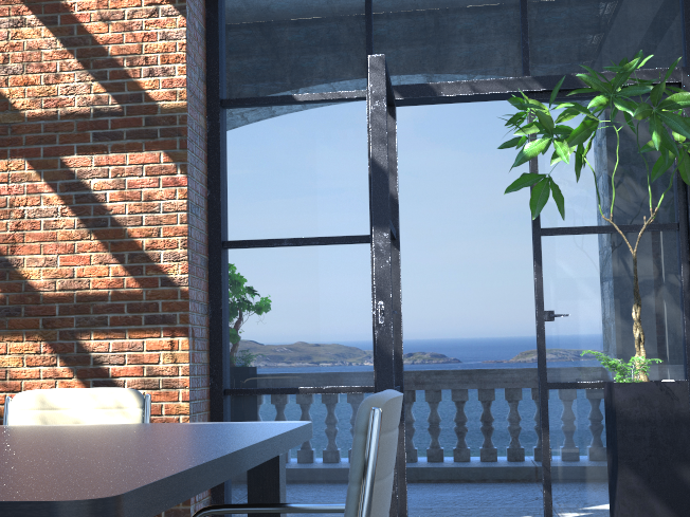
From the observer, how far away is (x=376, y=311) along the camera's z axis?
4354 millimetres

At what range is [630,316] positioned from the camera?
5028 mm

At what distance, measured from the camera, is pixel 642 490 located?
4.24 meters

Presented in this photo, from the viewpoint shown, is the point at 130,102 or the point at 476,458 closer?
the point at 130,102

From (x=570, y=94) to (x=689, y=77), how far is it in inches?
30.0

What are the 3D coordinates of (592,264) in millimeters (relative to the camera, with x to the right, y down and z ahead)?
(1331, 35, 5083)

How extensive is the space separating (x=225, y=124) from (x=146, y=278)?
1.09m

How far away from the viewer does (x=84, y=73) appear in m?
5.05

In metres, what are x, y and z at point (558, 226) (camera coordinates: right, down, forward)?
(1.16, -0.17, 5.13)

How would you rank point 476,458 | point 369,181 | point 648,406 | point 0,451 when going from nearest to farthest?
point 0,451 → point 648,406 → point 369,181 → point 476,458

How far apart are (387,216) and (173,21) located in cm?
166

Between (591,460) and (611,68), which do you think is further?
(591,460)

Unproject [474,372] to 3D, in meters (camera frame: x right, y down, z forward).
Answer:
(1.15, 1.02, 8.34)

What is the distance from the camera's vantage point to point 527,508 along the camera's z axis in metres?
6.37

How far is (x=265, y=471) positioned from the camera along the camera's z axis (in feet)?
9.14

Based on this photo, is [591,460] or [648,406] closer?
[648,406]

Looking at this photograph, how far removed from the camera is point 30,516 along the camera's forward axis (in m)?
1.20

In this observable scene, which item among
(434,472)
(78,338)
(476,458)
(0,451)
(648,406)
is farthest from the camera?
(476,458)

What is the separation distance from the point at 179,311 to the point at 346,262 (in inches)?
39.0

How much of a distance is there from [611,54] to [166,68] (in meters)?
2.41

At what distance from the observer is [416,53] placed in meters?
5.33

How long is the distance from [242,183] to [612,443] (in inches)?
96.3

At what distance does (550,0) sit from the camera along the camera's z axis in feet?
17.3
